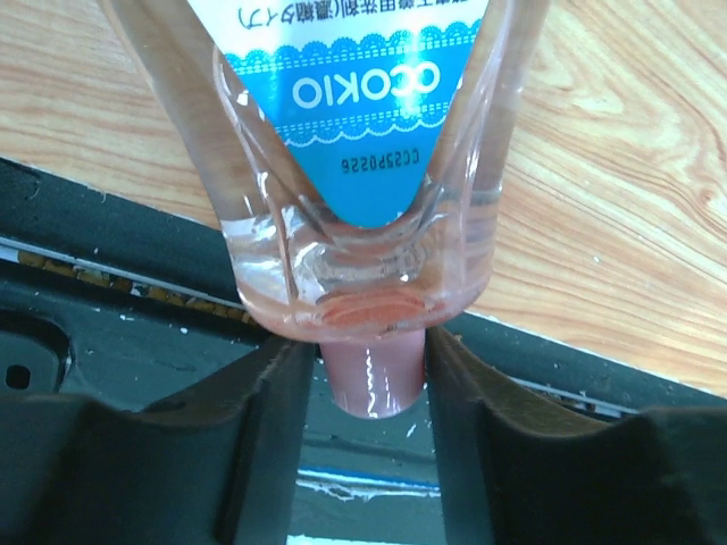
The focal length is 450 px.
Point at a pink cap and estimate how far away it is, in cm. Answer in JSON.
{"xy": [377, 375], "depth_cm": 11.7}
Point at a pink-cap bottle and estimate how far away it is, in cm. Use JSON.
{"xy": [344, 125], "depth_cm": 7.3}
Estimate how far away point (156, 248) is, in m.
0.140
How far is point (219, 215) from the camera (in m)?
0.090
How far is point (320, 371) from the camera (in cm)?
17.0
